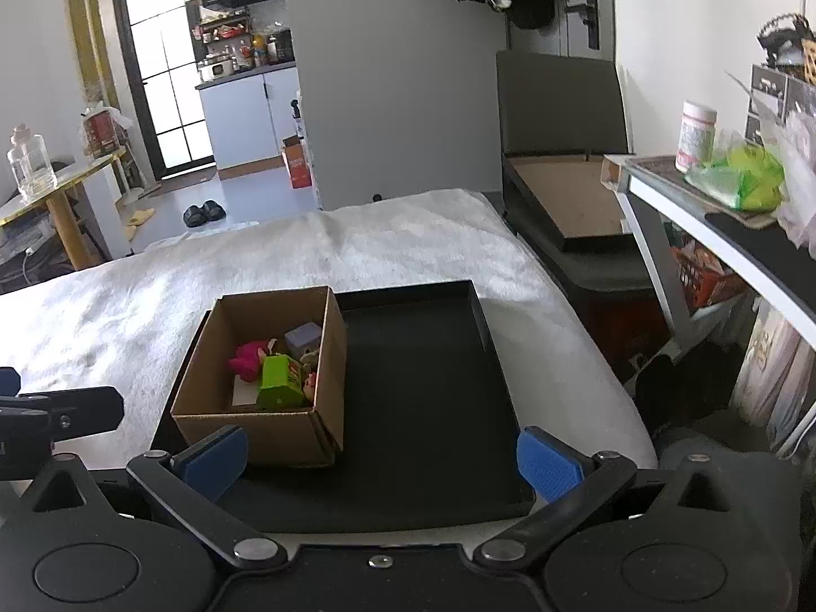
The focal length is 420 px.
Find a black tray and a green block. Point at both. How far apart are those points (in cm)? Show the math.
Black tray: pixel (430, 422), depth ≈ 43.0 cm
Green block: pixel (279, 379), depth ≈ 43.0 cm
Difference in the image plane ≈ 16.4 cm
Depth difference = 43.0 - 43.0 = 0.0 cm
Straight-line distance = √(difference in the image plane² + depth difference²) = √(16.4² + 0.0²) = 16.4 cm
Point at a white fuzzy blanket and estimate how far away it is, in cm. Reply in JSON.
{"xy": [120, 323], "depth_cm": 66.2}
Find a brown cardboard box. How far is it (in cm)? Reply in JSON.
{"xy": [299, 437], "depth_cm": 35.4}
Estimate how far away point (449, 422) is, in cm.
42.5
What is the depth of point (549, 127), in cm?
86.7
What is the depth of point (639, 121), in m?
0.826
